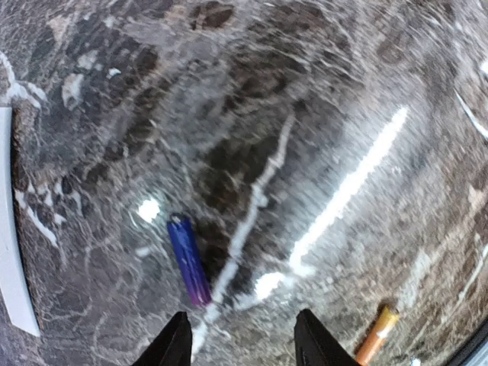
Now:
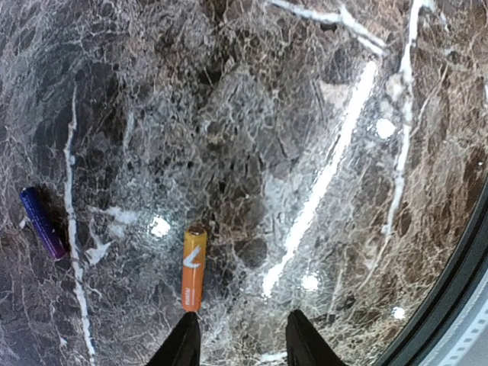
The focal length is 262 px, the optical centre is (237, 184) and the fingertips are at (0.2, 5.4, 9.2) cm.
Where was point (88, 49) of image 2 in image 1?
[316, 78]
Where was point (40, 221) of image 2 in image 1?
[189, 256]
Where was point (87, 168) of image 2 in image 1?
[280, 215]
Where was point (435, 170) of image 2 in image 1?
out of view
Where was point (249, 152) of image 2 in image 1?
[420, 232]
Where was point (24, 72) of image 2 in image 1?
[207, 60]
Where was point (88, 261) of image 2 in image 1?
[233, 305]
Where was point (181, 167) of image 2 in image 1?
[372, 235]
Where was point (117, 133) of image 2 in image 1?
[329, 188]
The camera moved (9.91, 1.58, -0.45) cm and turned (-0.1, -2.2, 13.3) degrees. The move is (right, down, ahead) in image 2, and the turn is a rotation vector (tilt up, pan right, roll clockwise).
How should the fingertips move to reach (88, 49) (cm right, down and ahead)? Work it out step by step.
Match in image 1: (316, 78)
Lens distortion: too large to triangulate
Depth ≈ 10.3 cm
Right of the camera ≈ -7.4 cm
Down from the camera ≈ -6.7 cm
Offset = (right, down, depth) - fingertips = (-7.4, -6.7, 10.3) - (0.2, 5.4, 9.2) = (-7.6, -12.1, 1.1) cm
Is that point where the fingertips would close? no
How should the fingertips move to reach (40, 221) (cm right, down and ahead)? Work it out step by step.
Match in image 1: (189, 256)
Lens distortion: too large to triangulate
Depth ≈ 11.1 cm
Right of the camera ≈ -10.5 cm
Down from the camera ≈ 2.0 cm
Offset = (right, down, depth) - fingertips = (-10.5, 2.0, 11.1) - (0.2, 5.4, 9.2) = (-10.7, -3.4, 1.9) cm
Is that point where the fingertips would close? no
